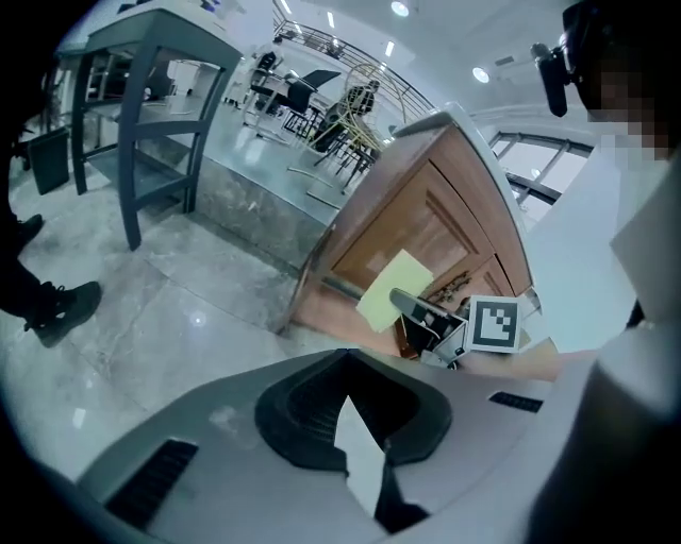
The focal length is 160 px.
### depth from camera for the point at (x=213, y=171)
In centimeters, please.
52.8 cm from the camera.

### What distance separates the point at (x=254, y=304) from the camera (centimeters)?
About 58.4 cm from the camera.

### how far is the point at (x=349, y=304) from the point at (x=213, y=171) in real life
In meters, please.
Straight line: 0.873 m.

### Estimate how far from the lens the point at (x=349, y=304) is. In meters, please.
Estimated at 0.721 m.

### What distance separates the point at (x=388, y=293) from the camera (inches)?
It's 10.9 in away.

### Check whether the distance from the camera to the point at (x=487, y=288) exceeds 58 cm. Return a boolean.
False

